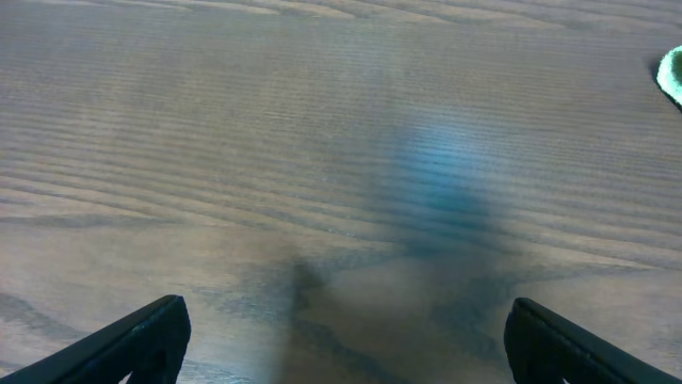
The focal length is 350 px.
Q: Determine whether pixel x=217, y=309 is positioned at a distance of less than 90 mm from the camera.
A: No.
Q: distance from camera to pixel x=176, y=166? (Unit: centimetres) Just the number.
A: 21.1
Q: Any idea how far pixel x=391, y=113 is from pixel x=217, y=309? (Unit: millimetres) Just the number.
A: 153
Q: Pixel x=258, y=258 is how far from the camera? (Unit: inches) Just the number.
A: 7.3
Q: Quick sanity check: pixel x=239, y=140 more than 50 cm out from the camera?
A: No.
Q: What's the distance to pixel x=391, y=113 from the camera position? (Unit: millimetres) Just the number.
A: 224
